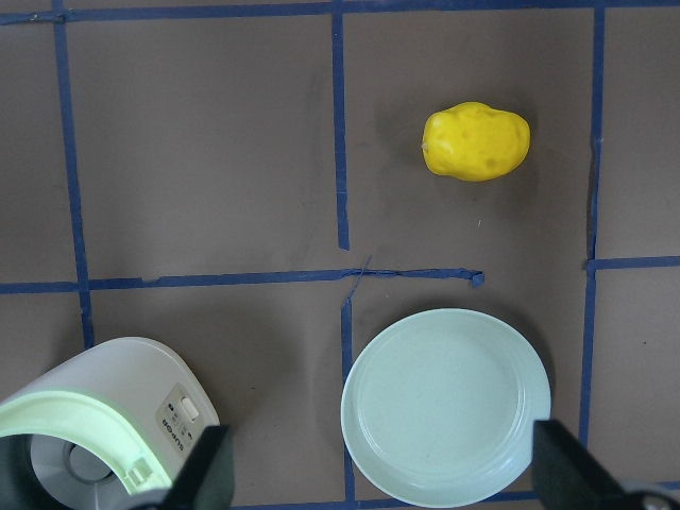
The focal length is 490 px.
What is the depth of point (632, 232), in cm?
46.9
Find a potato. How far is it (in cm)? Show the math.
Position in the image: (477, 141)
Endpoints: (422, 141), (530, 141)
Size in pixels = 530 - 422 = 108 px
Physical size ~ 9.0 cm
Distance from the camera = focal length * physical size / size in pixels = 490 * 9.0 / 108 = 40.8 cm
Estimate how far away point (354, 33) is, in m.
0.435
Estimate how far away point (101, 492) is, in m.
0.420
